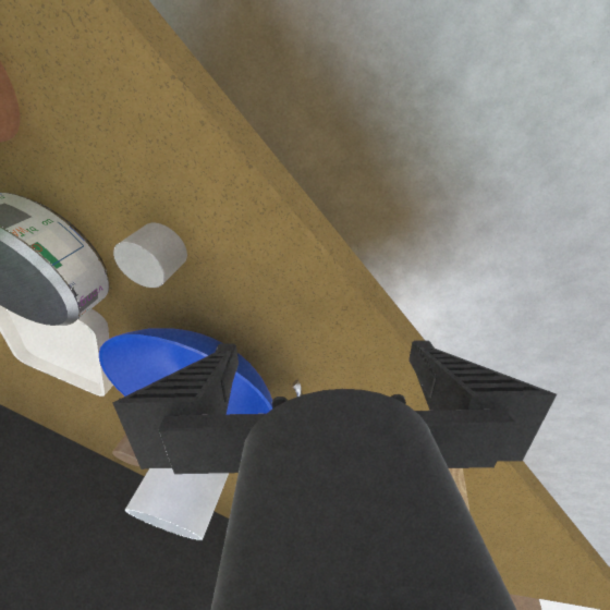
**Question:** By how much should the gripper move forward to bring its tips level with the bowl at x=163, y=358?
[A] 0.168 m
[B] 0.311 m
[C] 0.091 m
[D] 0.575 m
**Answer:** [C] 0.091 m

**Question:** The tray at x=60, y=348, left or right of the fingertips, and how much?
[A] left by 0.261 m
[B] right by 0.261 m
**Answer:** [A] left by 0.261 m

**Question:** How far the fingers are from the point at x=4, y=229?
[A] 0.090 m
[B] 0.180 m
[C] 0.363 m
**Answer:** [B] 0.180 m

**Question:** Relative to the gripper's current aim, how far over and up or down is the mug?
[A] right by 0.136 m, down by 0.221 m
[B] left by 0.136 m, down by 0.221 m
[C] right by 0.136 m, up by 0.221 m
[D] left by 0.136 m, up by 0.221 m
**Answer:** [B] left by 0.136 m, down by 0.221 m

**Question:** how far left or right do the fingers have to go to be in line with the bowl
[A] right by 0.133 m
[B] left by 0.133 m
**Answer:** [B] left by 0.133 m

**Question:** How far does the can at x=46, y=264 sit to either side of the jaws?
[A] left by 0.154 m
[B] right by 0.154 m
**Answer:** [A] left by 0.154 m

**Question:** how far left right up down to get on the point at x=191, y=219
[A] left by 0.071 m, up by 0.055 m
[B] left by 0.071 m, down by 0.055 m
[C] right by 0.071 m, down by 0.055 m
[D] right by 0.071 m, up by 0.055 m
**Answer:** [A] left by 0.071 m, up by 0.055 m

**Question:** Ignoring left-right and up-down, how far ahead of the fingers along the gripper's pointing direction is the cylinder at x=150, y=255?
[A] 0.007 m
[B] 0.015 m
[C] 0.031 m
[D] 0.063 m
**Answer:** [C] 0.031 m

